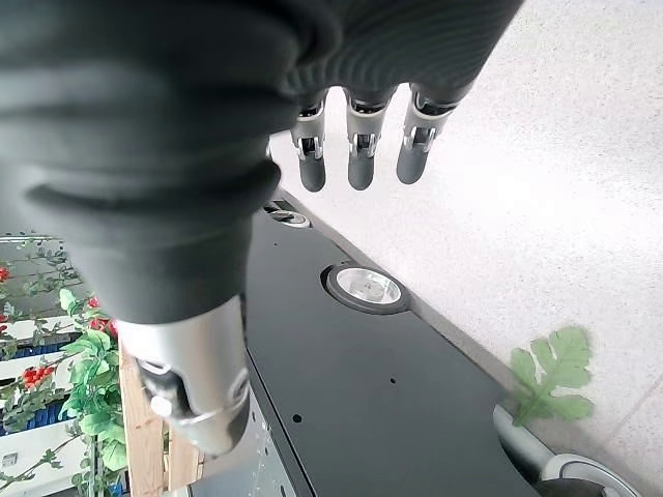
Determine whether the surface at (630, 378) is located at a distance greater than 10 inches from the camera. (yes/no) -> yes
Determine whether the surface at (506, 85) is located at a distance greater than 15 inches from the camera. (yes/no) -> yes
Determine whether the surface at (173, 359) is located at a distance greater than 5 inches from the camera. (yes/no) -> no
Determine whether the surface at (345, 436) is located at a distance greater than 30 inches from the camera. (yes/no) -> no
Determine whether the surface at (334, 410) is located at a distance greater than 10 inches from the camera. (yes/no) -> yes
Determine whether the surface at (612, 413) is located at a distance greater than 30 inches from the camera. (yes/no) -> no
